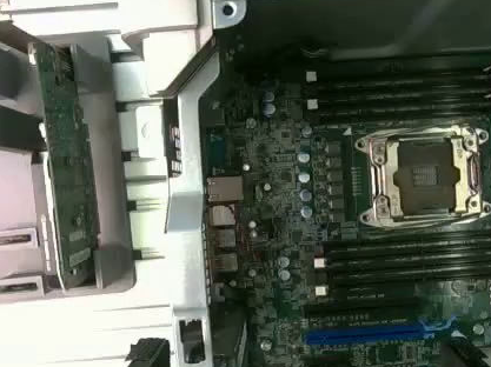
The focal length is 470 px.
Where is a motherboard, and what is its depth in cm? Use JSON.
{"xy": [403, 205], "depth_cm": 35.2}
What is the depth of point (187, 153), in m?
0.218
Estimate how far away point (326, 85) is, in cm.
34.7
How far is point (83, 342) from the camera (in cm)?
37.2
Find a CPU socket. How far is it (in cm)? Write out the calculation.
Position in the image: (426, 185)
Endpoints: (371, 180), (479, 173)
Apparent span = sqrt((479 - 371)^2 + (180 - 173)^2) = 108 px
True span ≈ 8.3 cm
Depth = focal length * true span / apparent span = 470 * 8.3 / 108 = 36.1 cm
